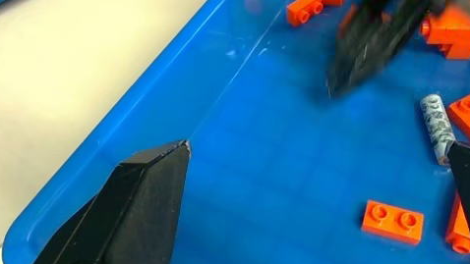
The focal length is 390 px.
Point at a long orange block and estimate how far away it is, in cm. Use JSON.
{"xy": [309, 5], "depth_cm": 28.3}
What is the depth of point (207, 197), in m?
0.215
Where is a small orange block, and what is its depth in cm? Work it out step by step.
Position in the image: (398, 224)
Opposite edges: (364, 215), (422, 230)
Size in pixels = sqrt((422 - 364)**2 + (230 - 215)**2) = 60 px
True size ~ 2.9 cm
Depth = focal length * true size / size in pixels = 390 * 2.9 / 60 = 18.9 cm
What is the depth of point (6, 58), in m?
0.280
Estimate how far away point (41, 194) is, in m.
0.154
